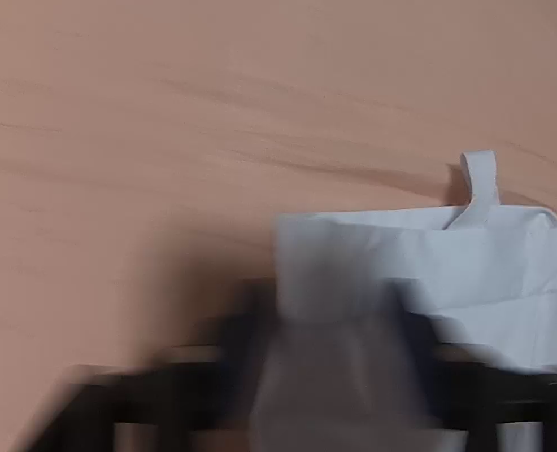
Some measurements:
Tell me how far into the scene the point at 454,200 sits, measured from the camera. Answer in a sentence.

It's 15.2 centimeters away.

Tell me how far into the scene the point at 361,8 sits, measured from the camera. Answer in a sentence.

It's 17.0 centimeters away.

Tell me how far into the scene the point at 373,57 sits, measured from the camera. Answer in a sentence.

It's 16.3 centimeters away.

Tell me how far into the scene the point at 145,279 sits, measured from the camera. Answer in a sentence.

It's 11.9 centimeters away.

